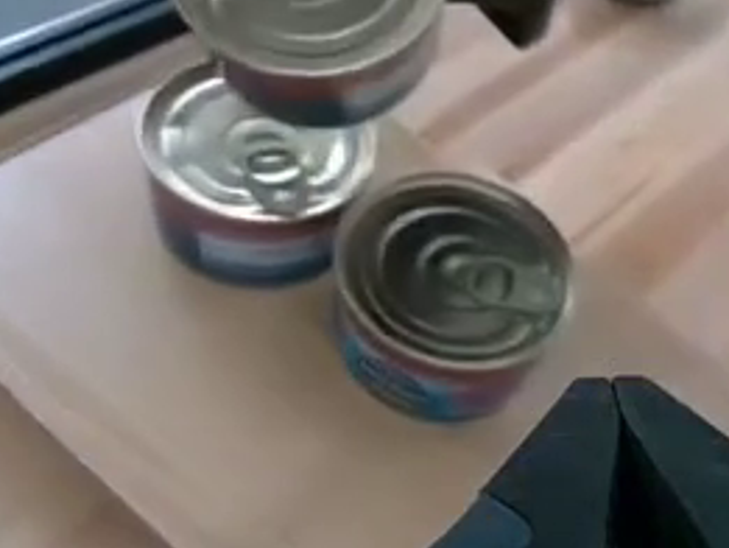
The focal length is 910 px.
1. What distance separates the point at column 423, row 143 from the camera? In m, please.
0.475
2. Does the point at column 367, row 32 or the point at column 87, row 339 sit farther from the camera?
point at column 87, row 339
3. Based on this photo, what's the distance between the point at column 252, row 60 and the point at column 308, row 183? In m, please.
0.070
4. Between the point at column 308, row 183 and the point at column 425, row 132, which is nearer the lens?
point at column 308, row 183
